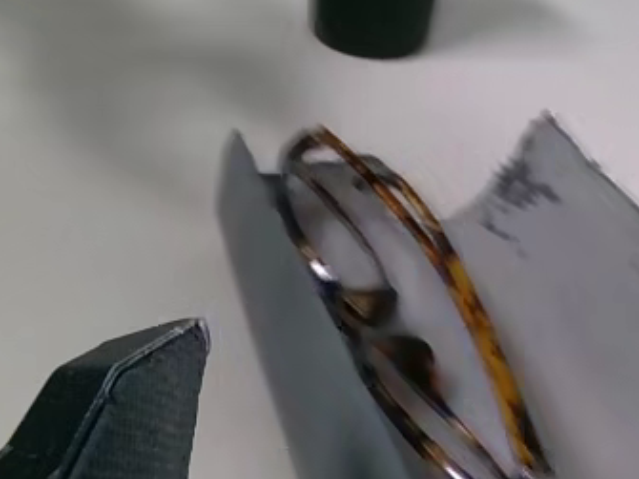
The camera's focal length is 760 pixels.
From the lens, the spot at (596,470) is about 6.8 in away.
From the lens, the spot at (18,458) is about 2.6 in away.
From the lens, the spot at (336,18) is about 14.1 in away.
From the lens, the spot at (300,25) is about 15.2 in away.
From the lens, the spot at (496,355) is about 7.4 in away.
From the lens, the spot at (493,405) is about 7.2 in away.
